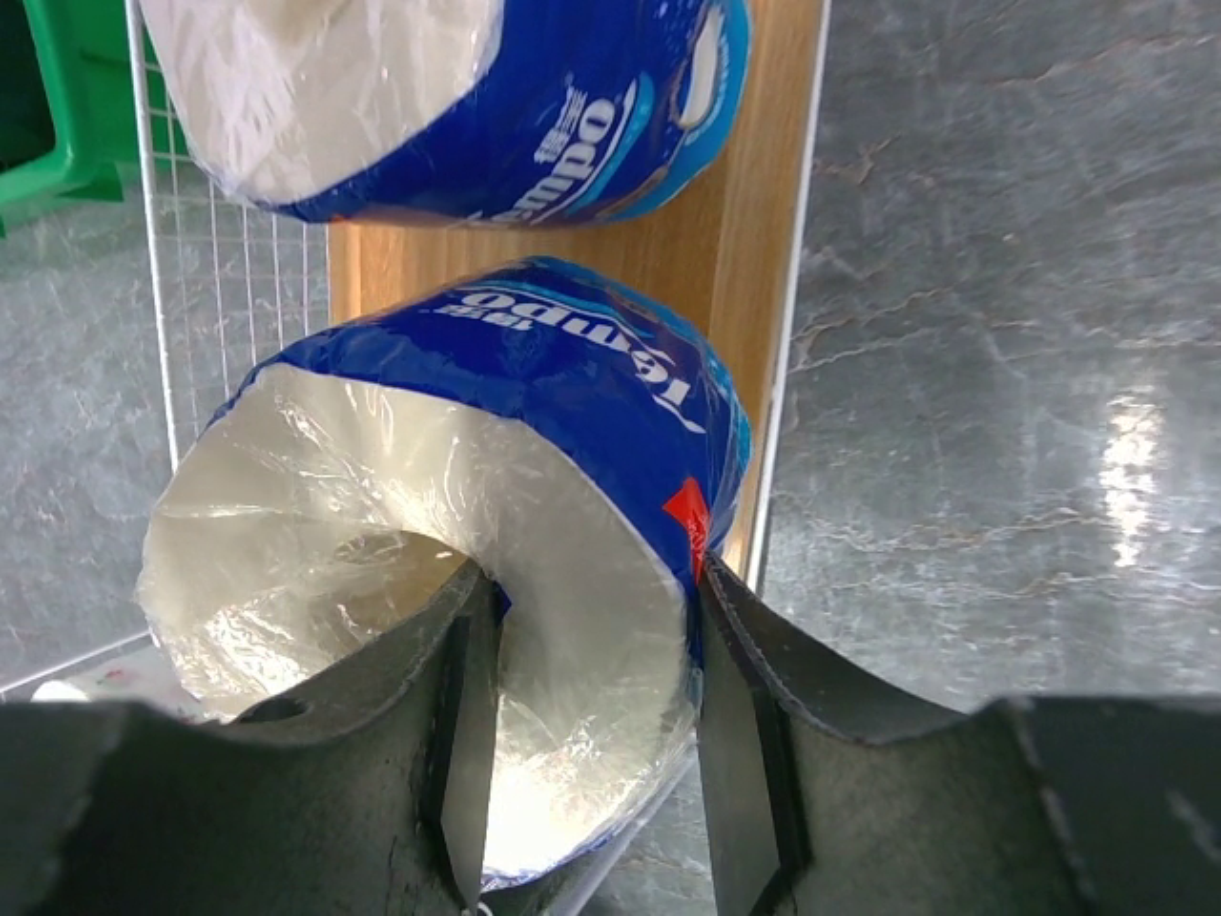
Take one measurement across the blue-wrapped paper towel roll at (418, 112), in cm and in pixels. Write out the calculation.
Actual size ~ 13.3 cm
Edge pixels: (178, 112), (735, 112)
Size in pixels = 735 - 178 = 557 px
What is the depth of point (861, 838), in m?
0.054
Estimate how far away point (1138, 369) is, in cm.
19.4
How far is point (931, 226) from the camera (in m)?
0.209
